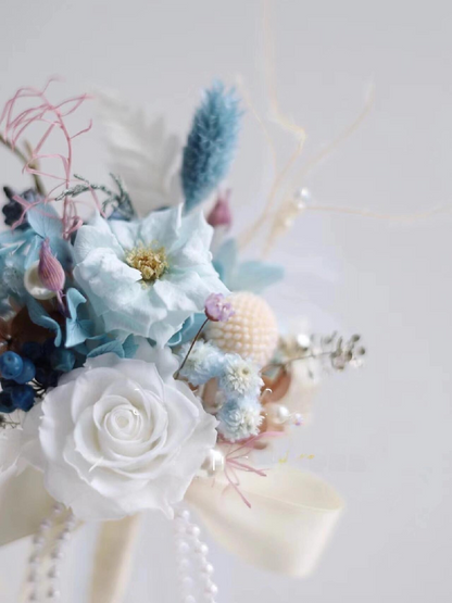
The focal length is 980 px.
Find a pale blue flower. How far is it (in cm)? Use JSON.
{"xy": [147, 271], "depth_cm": 29.8}
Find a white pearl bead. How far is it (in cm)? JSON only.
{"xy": [36, 284], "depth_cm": 28.7}
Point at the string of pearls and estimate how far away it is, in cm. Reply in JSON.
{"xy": [48, 555], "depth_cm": 32.6}
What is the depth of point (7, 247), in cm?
29.6
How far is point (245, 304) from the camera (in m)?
0.33
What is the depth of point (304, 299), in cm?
40.2
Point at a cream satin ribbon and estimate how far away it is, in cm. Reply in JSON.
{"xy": [271, 517], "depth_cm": 33.7}
